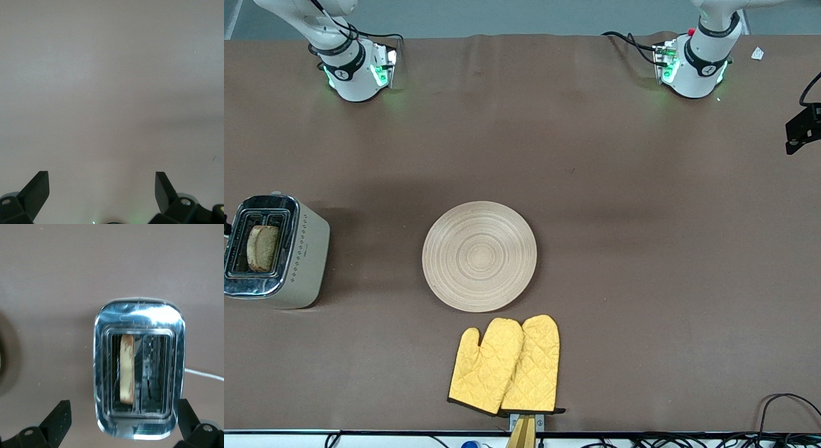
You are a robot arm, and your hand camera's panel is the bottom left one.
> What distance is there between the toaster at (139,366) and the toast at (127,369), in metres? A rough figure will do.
0.03 metres
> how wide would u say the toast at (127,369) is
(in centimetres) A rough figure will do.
2 centimetres
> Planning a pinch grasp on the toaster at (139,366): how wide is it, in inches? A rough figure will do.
6 inches
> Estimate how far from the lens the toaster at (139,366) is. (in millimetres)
305 millimetres
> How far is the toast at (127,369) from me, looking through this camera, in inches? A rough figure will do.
11 inches
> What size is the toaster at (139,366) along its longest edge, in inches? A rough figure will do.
10 inches
